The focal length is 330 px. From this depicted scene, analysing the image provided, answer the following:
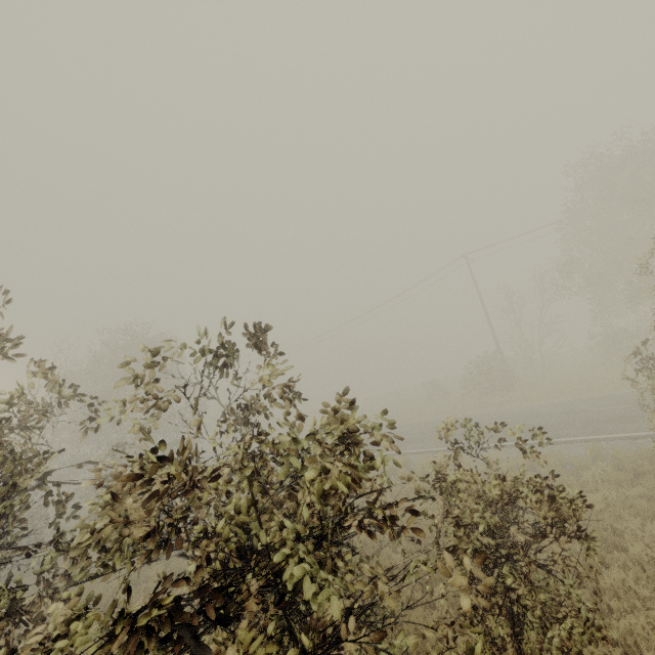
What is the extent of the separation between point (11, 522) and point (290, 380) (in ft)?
12.2

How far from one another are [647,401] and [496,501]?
15.8 meters

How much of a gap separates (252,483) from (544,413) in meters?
19.2

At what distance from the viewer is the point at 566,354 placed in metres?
33.3

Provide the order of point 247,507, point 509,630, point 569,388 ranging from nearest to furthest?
point 247,507
point 509,630
point 569,388

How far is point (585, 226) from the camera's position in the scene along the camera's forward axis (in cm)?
2364

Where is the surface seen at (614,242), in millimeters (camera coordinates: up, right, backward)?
(5830, 19586, -22344)

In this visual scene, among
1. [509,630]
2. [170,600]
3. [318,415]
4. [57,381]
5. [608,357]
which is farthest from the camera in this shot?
[318,415]

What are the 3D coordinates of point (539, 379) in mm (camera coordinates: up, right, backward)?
(-4409, 18116, -27938)

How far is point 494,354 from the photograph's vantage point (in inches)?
1151

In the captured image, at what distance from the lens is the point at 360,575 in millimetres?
5625

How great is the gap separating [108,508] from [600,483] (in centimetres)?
1177

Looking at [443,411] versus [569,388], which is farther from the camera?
[443,411]

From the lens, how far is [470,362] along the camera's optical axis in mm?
30141

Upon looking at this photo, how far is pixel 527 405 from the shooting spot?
20500 mm

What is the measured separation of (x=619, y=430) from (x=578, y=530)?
1226cm

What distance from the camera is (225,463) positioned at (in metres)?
3.35

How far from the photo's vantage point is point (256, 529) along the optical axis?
247 centimetres

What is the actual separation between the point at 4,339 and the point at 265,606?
15.4 feet

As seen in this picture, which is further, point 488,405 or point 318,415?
point 318,415

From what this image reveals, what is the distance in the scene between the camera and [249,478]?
251cm

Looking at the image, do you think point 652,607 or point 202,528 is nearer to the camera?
point 202,528
